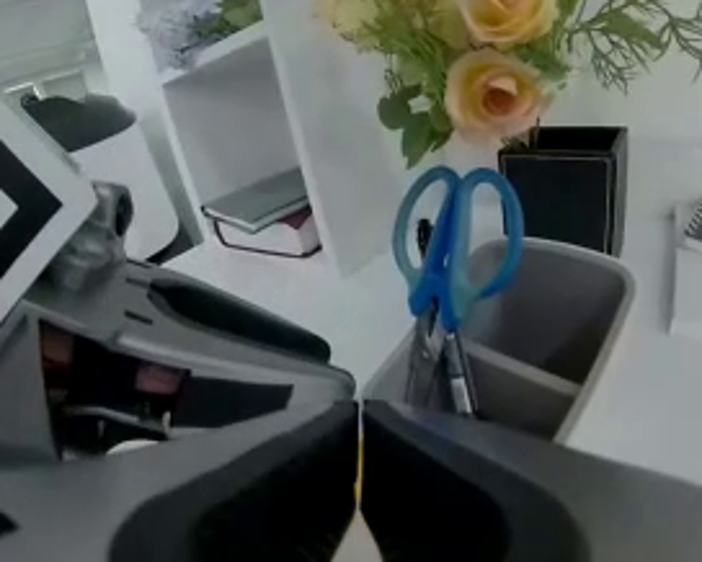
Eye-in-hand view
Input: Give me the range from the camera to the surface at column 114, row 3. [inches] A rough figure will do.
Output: 37 inches
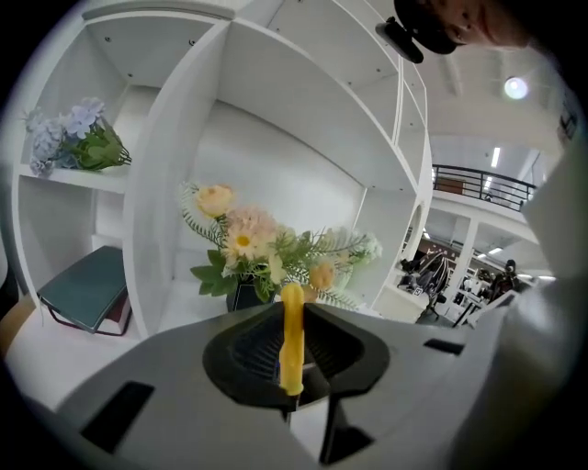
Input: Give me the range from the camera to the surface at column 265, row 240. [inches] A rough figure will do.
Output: 5 inches
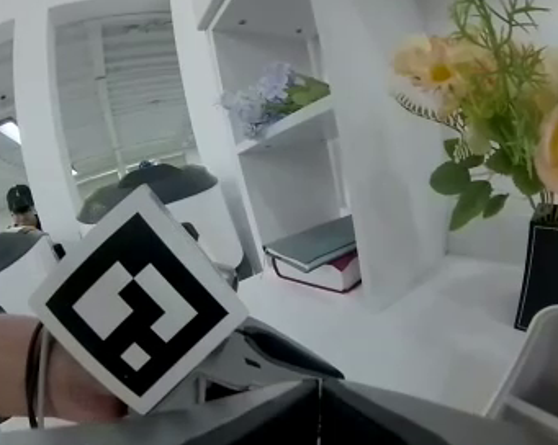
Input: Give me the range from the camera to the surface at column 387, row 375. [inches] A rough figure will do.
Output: 7 inches
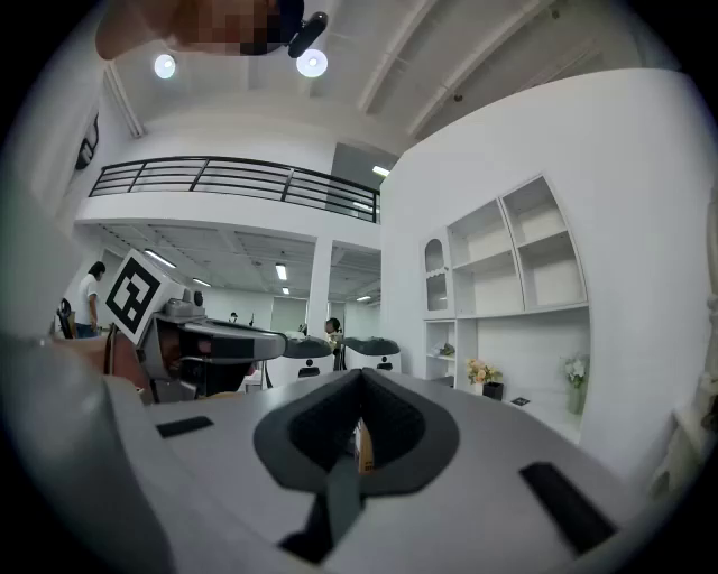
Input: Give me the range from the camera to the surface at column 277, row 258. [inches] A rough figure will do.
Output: 136 inches
